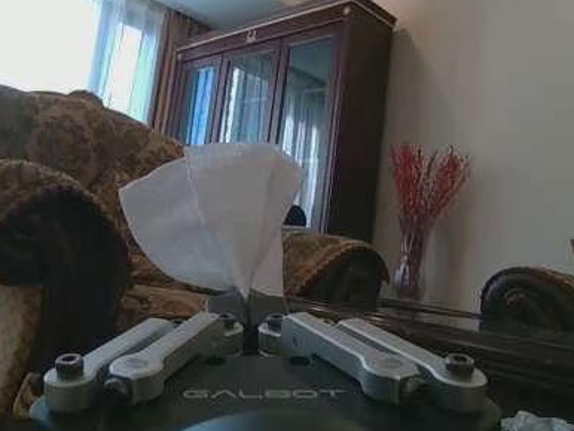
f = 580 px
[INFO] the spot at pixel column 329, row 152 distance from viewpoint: 3.0 meters.
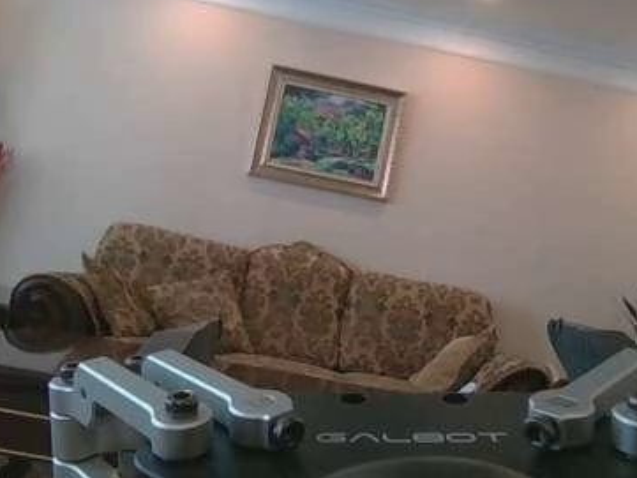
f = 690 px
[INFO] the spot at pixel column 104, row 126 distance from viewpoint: 3.8 meters.
